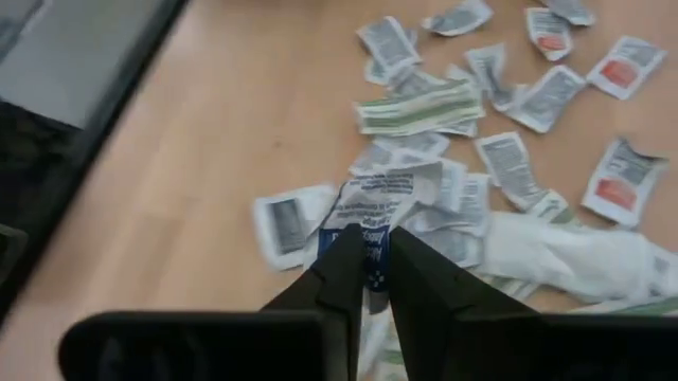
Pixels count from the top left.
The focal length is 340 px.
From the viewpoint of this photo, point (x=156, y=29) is 33 centimetres away.
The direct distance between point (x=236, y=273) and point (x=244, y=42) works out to 21 centimetres.
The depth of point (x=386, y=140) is 25 centimetres.
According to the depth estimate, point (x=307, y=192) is 24 centimetres from the camera.
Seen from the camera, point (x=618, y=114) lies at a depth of 24 centimetres.
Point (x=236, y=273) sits 22 centimetres from the camera.
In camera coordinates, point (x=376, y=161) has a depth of 24 centimetres.
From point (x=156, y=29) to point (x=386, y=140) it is 26 centimetres.
